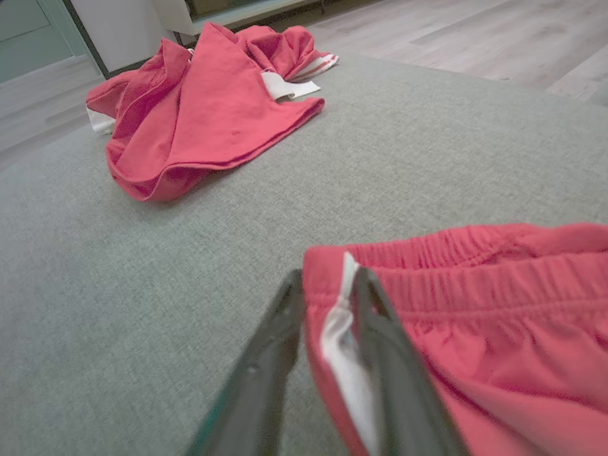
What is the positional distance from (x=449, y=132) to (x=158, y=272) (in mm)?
216

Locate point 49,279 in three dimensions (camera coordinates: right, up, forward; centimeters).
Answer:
(-16.9, -3.5, 21.4)

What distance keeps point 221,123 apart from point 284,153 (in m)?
0.062

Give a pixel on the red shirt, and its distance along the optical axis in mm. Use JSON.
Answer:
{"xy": [206, 107], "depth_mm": 267}

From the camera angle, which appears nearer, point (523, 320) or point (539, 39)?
point (523, 320)

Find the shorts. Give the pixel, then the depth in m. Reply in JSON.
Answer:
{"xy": [489, 304], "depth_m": 0.108}

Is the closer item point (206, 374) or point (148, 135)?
point (206, 374)

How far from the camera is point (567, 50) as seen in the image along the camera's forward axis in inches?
47.58

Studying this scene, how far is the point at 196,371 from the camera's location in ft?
0.466

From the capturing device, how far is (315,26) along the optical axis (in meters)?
1.977

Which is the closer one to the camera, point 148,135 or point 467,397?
point 467,397

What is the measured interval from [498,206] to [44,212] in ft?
1.120

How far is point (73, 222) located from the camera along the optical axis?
24.9 centimetres

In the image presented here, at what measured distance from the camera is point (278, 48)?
325 mm

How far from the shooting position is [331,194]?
19.6cm

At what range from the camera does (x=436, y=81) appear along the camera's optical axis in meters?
0.301

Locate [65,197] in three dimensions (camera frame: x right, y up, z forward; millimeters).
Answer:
(-204, 26, 281)

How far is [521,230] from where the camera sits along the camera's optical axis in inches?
5.05

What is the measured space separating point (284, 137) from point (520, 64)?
4.514ft
